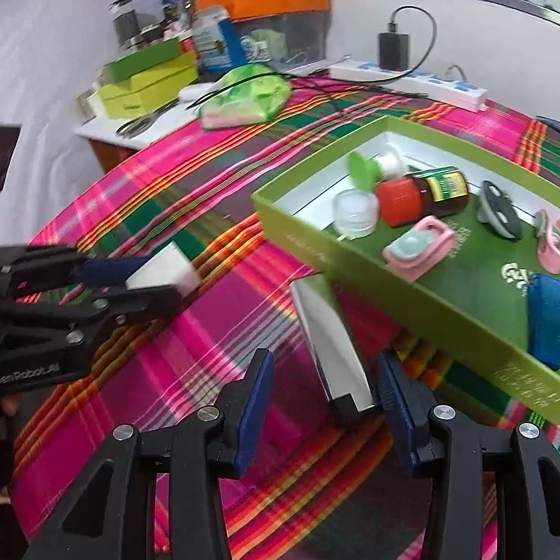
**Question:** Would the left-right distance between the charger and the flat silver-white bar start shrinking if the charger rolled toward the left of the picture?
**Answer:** No.

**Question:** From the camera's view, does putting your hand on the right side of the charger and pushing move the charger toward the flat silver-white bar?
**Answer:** No.

